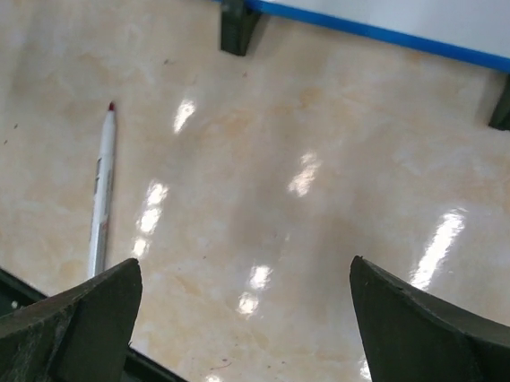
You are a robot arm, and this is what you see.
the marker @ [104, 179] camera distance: 24.4 centimetres
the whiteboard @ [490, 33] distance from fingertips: 14.8 centimetres
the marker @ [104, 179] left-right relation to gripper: left
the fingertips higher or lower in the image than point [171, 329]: higher
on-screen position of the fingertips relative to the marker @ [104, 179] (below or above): below
